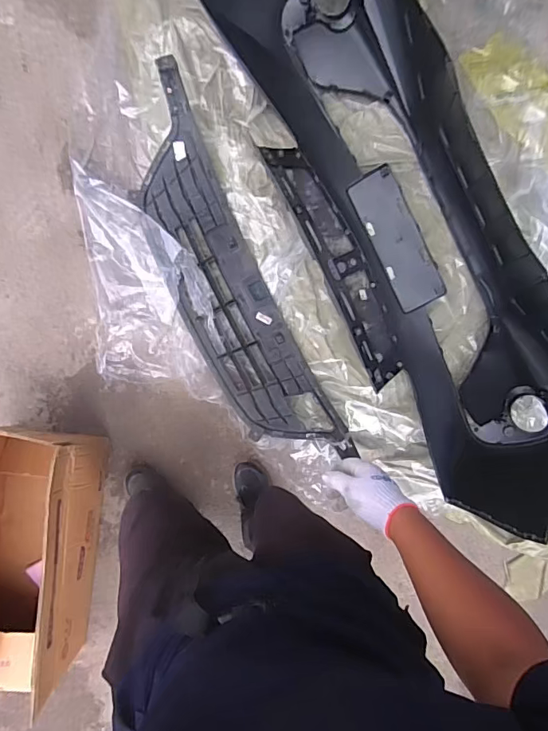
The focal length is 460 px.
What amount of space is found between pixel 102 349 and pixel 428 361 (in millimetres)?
1023

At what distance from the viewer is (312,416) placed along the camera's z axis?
145.3 centimetres

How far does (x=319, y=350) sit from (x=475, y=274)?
0.586 meters

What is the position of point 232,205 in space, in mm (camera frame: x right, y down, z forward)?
(-117, -462, 1497)

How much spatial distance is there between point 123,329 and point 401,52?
3.711ft

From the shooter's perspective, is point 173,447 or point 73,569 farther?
point 173,447

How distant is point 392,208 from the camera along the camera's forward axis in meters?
1.513

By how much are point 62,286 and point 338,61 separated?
103.1cm

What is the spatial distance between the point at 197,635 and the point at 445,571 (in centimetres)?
28.1

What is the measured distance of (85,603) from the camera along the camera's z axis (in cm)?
134.4

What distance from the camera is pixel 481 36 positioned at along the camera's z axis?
1.590 meters

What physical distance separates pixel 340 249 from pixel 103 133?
0.755 m

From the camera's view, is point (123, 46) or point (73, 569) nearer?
point (73, 569)

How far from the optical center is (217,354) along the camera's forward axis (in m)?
1.456

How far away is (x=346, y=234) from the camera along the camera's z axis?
1534 millimetres

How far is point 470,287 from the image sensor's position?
5.147 ft

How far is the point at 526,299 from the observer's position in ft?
4.710

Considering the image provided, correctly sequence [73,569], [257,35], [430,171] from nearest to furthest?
[73,569] → [257,35] → [430,171]

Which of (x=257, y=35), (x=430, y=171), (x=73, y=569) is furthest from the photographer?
(x=430, y=171)

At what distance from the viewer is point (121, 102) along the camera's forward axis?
1.456 m

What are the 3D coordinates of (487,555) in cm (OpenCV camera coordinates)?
(74.8, 67.0, 148.0)

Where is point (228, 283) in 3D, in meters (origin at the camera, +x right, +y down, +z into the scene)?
(-0.132, -0.232, 1.487)
